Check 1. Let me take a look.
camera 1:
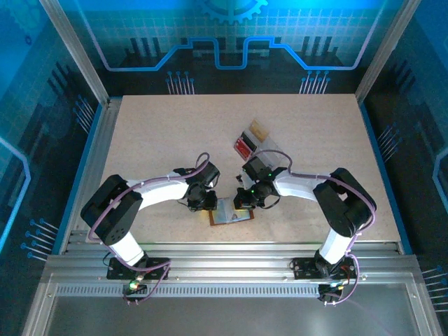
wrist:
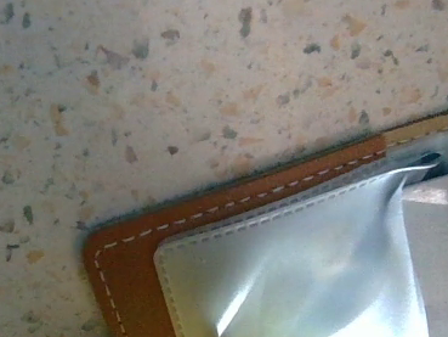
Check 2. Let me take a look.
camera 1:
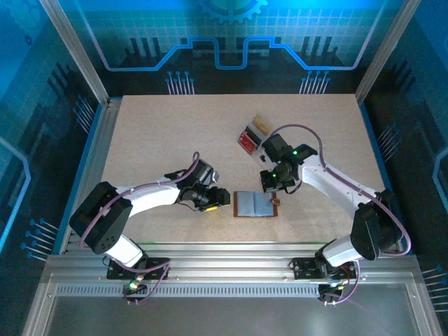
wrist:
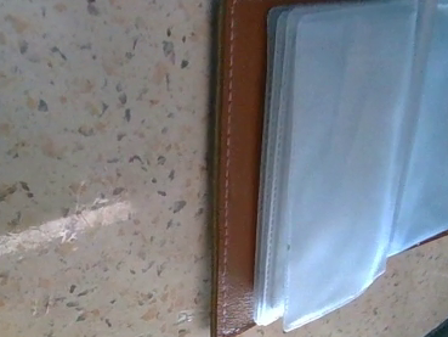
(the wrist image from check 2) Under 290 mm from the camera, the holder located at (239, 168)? Yes.
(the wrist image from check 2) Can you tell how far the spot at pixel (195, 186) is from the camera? 130 mm.
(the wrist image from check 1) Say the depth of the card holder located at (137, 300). 82 mm.
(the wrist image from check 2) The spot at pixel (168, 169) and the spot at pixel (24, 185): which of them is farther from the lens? The spot at pixel (168, 169).
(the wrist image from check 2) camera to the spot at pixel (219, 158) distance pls 128 mm.
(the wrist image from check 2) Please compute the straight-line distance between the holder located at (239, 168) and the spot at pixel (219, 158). 7 mm.
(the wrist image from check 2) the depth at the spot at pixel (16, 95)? 90 mm.
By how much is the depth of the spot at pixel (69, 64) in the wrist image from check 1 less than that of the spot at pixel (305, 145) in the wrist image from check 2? 66 mm.
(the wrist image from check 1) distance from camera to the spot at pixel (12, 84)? 66 mm.
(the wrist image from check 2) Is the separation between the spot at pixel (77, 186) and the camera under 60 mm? No.
